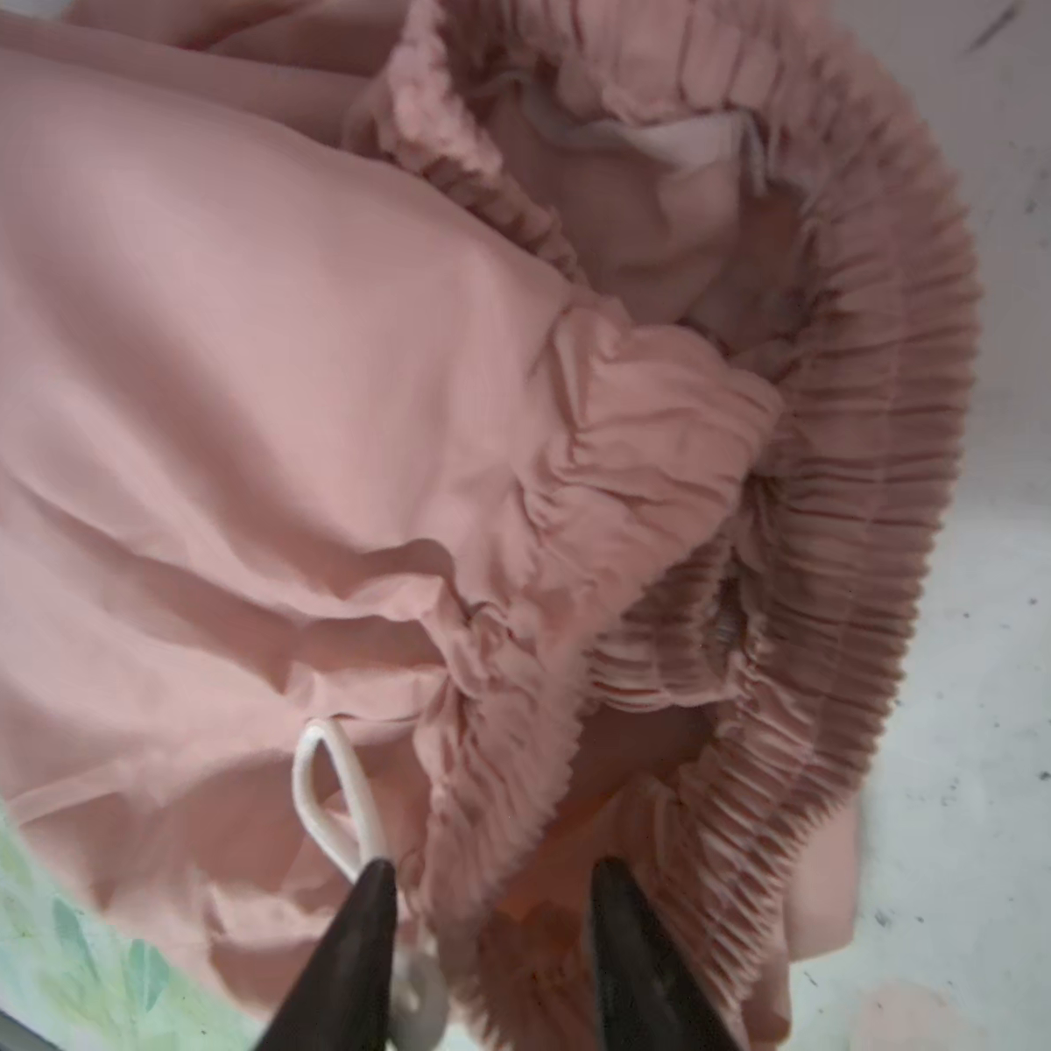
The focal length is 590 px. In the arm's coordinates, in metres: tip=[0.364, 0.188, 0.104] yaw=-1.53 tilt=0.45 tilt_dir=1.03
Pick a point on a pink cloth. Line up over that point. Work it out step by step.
Pink cloth: pixel (435, 391)
Where the gripper would land: (496, 874)
Error right in the image: about -0.017 m
Error up in the image: about 0.074 m
Image right, in the arm's axes = (cos(yaw), sin(yaw)) = (cos(-1.53), sin(-1.53)) = (0.041, -0.999)
Image up, in the arm's axes = (-sin(yaw), cos(yaw)) = (0.999, 0.041)
Move = error right * image right + error up * image up = -0.017 * (0.041, -0.999) + 0.074 * (0.999, 0.041) = (0.073, 0.020) m
New position = tip + move = (0.364, 0.188) + (0.073, 0.020) = (0.437, 0.208) m
Distance to move = sqrt(0.073^2 + 0.020^2) = 0.076 m
Lined up before the move (within 0.02 m)? 0.076 >= 0.02, so no
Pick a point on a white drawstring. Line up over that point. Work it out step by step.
White drawstring: pixel (418, 979)
Where the gripper would land: (496, 874)
Error right in the image: about -0.010 m
Error up in the image: about -0.013 m
Image right, in the arm's axes = (cos(yaw), sin(yaw)) = (cos(-1.53), sin(-1.53)) = (0.041, -0.999)
Image up, in the arm's axes = (-sin(yaw), cos(yaw)) = (0.999, 0.041)
Move = error right * image right + error up * image up = -0.010 * (0.041, -0.999) + (-0.013) * (0.999, 0.041) = (-0.013, 0.009) m
New position = tip + move = (0.364, 0.188) + (-0.013, 0.009) = (0.351, 0.197) m
Distance to move = sqrt((-0.013)^2 + 0.009^2) = 0.016 m
Lined up before the move (within 0.02 m)? 0.016 < 0.02, so yes
